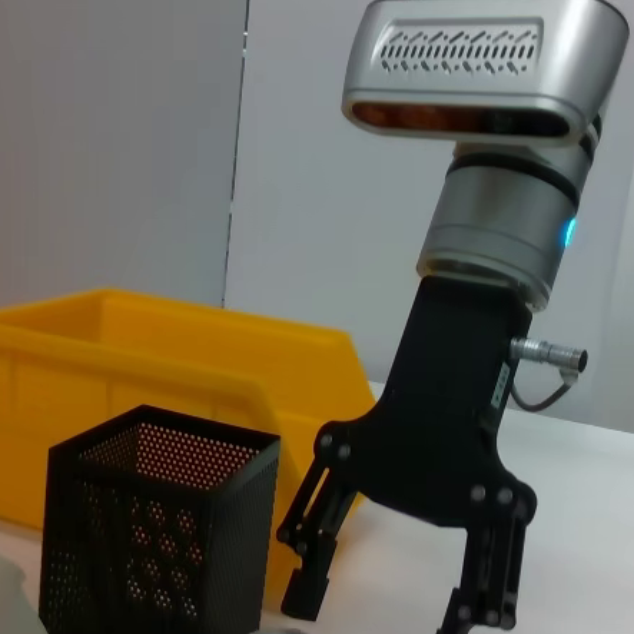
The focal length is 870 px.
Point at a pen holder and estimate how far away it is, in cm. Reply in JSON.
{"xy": [156, 543], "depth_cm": 32.9}
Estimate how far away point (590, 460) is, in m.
0.726
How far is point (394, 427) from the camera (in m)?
0.334
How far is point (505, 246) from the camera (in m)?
0.339
